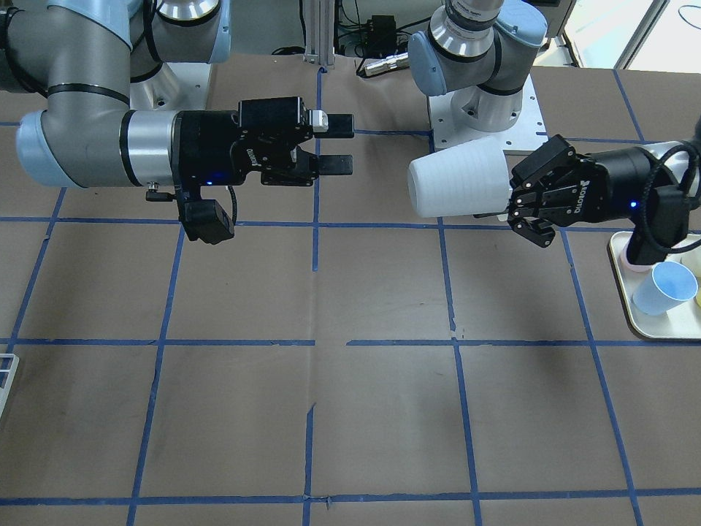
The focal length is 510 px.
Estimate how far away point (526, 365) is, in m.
0.85
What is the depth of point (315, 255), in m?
0.94
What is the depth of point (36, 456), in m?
0.74
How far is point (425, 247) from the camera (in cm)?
95.3
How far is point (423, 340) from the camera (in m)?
0.86
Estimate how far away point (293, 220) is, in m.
0.97
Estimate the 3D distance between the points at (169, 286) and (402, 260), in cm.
42.1
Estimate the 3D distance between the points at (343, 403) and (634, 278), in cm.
58.4
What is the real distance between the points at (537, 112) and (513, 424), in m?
0.70
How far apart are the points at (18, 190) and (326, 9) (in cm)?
71.5
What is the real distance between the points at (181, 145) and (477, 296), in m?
0.60
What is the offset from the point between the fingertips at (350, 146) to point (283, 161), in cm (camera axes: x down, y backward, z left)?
1.5, -0.6, 7.0
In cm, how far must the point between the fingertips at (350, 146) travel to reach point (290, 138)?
7.4
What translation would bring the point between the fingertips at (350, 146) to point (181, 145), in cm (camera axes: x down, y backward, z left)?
0.9, 3.9, 16.1
